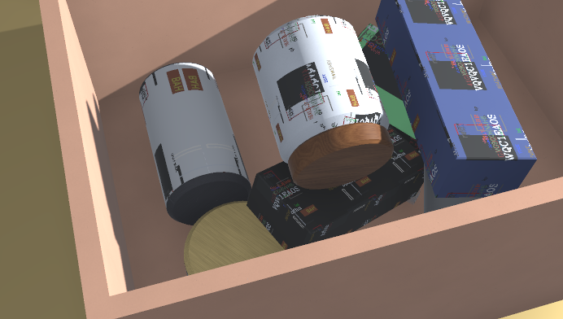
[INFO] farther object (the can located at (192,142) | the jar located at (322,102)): the can
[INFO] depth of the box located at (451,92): 0.427 m
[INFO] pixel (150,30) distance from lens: 0.564 m
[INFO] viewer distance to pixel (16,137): 0.589 m
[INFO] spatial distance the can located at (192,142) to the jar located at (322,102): 0.127 m
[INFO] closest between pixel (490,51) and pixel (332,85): pixel (332,85)
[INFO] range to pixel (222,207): 0.506 m
